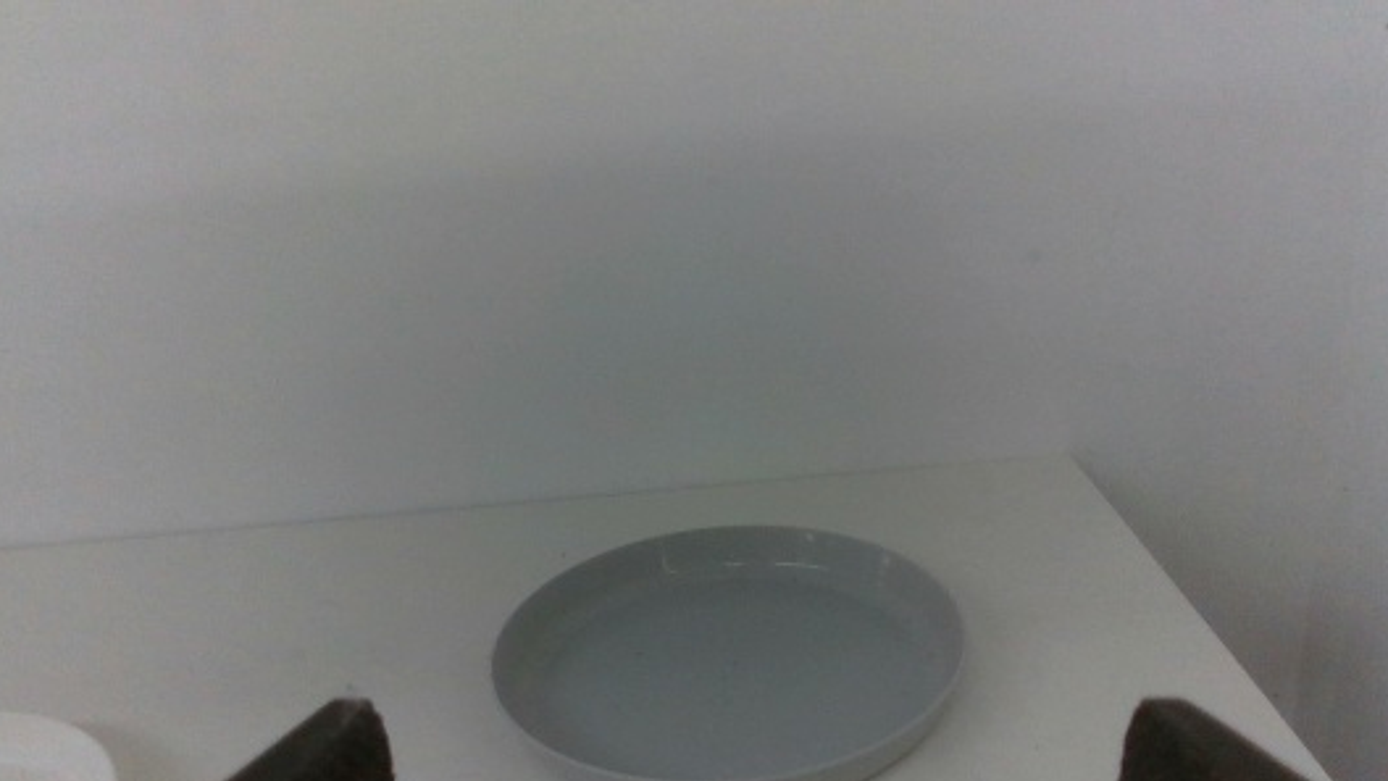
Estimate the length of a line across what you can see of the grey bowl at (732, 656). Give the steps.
Actual size ~ 18.1 cm
Opposite edges: (492, 670), (958, 670)
Size in the image = 958 - 492 = 466 px
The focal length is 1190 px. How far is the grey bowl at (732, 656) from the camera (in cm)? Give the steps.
Depth = focal length * actual size / size in the image = 1190 * 18.1 / 466 = 46.2 cm
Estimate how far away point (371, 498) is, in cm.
66.1
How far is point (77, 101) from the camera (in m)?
0.57
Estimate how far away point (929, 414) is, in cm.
65.2
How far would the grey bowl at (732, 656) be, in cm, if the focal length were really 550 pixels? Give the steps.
Depth = focal length * actual size / size in the image = 550 * 18.1 / 466 = 21.4 cm
